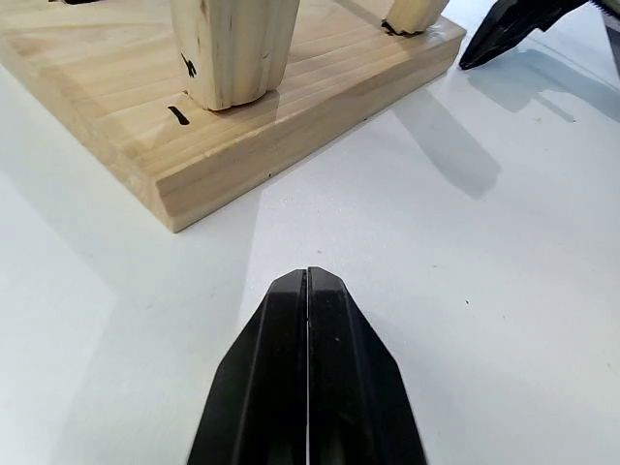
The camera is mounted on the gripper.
1. Compared with the spot at pixel (479, 66), is the spot at pixel (203, 338) farther from the camera? Answer yes or no.
No.
2. What's the distance to the spot at pixel (180, 386) from the camera position? Reply in plain English.
From the viewpoint of this photo, the spot at pixel (180, 386) is 8.6 centimeters away.
3. Depth of the spot at pixel (226, 27) from the viewer? Reply in plain English.
The camera sees the spot at pixel (226, 27) at a depth of 9.3 centimeters.
4. From the camera's point of view, is the spot at pixel (131, 448) more than 3 centimeters away? Answer yes or no.
Yes.
5. Where along the depth axis is the spot at pixel (263, 190), counting from the camera? Reply in plain English.
The spot at pixel (263, 190) lies at roughly 13.1 centimeters from the camera.
